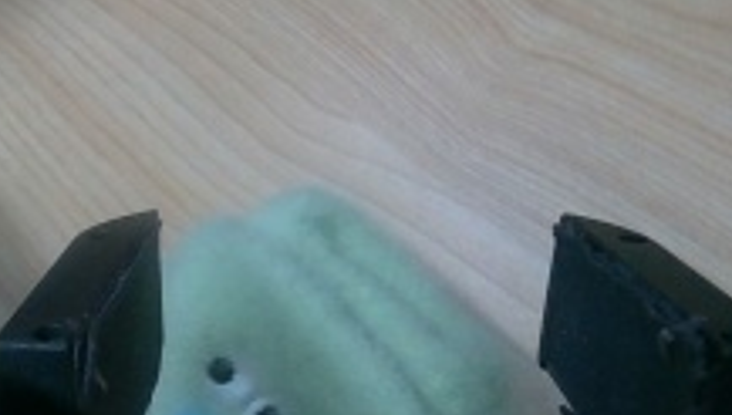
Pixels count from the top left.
measured distance the green fleece mitten at 312,403 to the spot at pixel 652,200 (cm) = 10.5
the spot at pixel 146,160 distance from the spot at pixel 1,18 (cm) = 9.8
z offset the spot at pixel 146,160 from the spot at pixel 291,318 (cm) = 8.8
